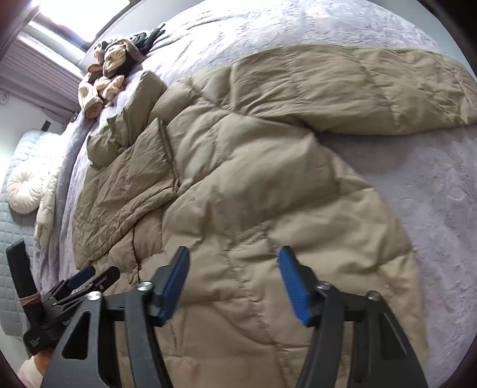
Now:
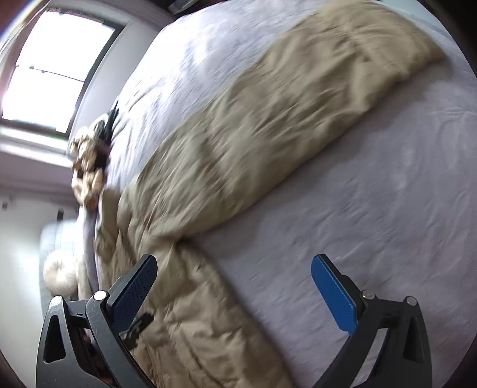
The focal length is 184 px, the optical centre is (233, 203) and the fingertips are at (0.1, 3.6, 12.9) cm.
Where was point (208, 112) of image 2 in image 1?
[354, 52]
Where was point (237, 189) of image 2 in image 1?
[404, 115]
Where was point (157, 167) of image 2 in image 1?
[279, 60]
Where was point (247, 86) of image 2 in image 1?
[395, 59]
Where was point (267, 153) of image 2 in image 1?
[429, 106]
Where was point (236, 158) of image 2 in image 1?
[405, 94]
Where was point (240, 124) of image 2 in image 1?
[399, 77]
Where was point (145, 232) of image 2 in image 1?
[234, 114]
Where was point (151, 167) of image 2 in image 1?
[266, 57]
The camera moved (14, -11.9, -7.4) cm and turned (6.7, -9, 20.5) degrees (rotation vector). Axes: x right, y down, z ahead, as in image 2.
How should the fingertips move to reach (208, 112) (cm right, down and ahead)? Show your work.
In image 1: (354, 52)
Lens distortion: too large to triangulate
Estimated depth ≈ 21.9 cm
Right of the camera ≈ -3.3 cm
Down from the camera ≈ -11.9 cm
From the fingertips = (right, down, depth) − fingertips = (-3.3, -11.9, 21.9) − (0.1, 3.6, 12.9) = (-3.4, -15.5, 9.0) cm
Between the fingers? no
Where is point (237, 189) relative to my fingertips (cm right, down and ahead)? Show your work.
In image 1: (404, 115)
Lens distortion: too large to triangulate
Estimated depth ≈ 16.5 cm
Right of the camera = (x − centre x) × depth ÷ focal length = (237 − 233) × 16.5 ÷ 184 = 0.4 cm
Down from the camera = (y − centre y) × depth ÷ focal length = (189 − 203) × 16.5 ÷ 184 = -1.3 cm
From the fingertips = (right, down, depth) − fingertips = (0.4, -1.3, 16.5) − (0.1, 3.6, 12.9) = (0.3, -4.9, 3.6) cm
Between the fingers? no
